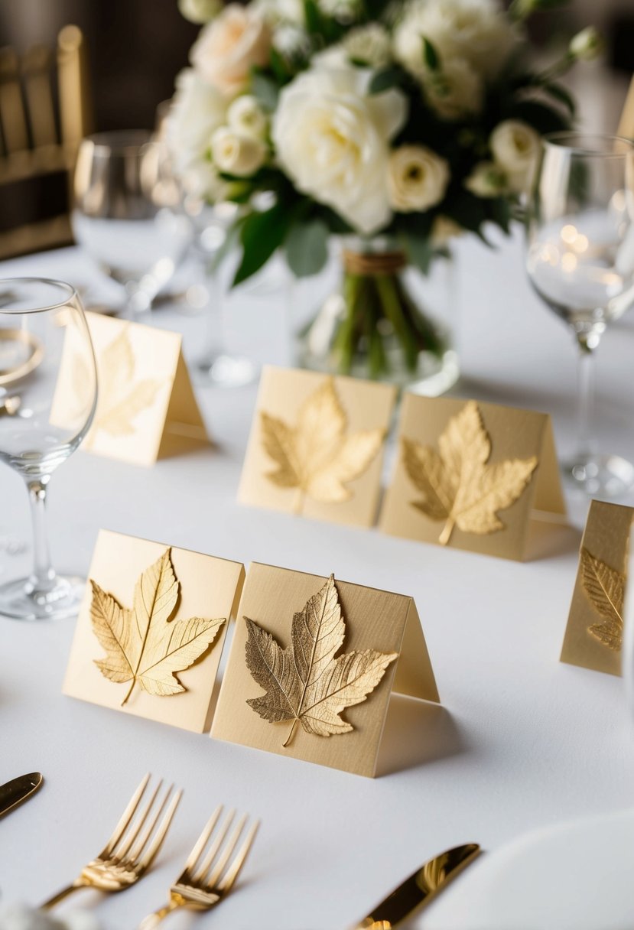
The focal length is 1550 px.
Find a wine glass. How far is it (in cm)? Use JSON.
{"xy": [129, 212], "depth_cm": 110.9}
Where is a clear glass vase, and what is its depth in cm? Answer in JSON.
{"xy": [386, 321], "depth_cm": 112.1}
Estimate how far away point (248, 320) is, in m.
1.335
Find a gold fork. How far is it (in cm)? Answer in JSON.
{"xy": [126, 845], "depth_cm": 67.6}
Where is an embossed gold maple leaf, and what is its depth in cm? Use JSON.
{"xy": [311, 670], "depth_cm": 74.1}
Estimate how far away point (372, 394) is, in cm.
95.6
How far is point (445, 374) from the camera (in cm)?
114.2
